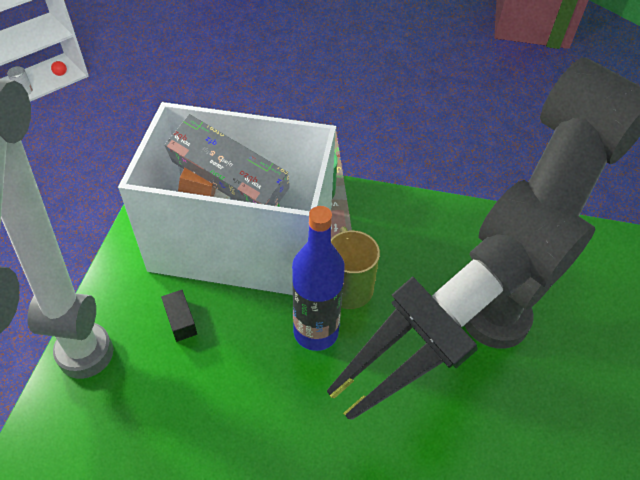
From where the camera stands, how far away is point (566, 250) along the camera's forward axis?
654mm

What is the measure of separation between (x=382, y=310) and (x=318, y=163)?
0.280 metres

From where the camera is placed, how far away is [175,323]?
1001mm

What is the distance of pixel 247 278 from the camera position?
106.6 cm

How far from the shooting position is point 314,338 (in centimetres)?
98.6

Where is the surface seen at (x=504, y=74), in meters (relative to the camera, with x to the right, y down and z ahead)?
(0.885, -0.794, 2.968)

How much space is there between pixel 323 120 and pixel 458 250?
66.54 inches

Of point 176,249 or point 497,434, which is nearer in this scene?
point 497,434

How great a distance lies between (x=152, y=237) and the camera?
101.9cm

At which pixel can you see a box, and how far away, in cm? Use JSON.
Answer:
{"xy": [179, 315], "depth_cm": 101.1}

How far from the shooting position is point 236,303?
1071 millimetres

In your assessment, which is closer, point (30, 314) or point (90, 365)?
point (30, 314)

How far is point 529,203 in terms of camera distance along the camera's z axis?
0.684 meters

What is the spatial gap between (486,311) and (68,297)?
2.104ft

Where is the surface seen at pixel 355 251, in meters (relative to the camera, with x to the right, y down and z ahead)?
(0.062, 0.020, 1.077)

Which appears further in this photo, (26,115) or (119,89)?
(119,89)

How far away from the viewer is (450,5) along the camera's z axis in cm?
332.9

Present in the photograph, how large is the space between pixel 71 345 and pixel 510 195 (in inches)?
26.17
